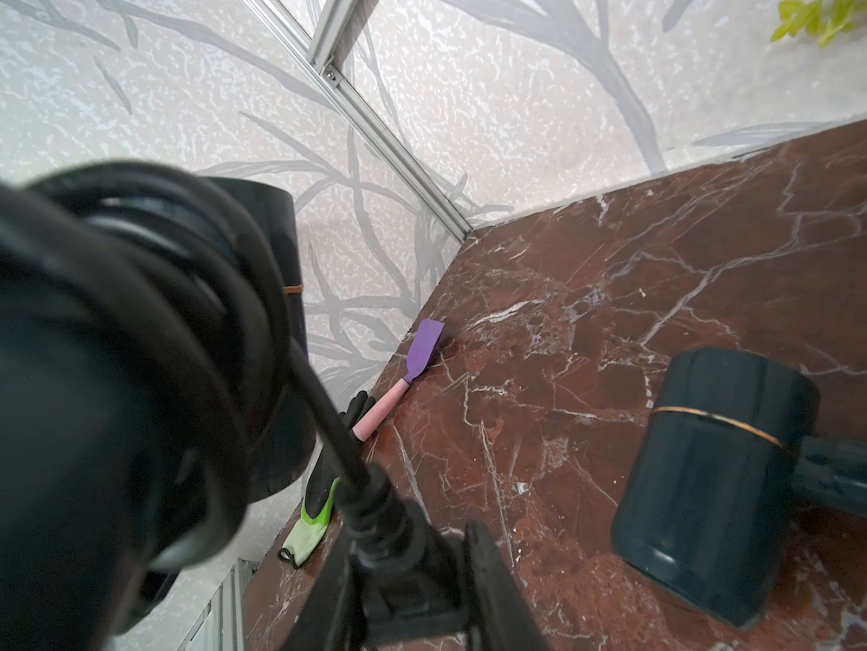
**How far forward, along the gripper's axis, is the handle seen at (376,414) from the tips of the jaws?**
about 0.362 m

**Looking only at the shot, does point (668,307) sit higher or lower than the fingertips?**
higher

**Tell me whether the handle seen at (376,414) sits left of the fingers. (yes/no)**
yes

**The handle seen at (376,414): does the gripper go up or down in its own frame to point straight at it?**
down

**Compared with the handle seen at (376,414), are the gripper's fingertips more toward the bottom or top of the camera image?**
bottom

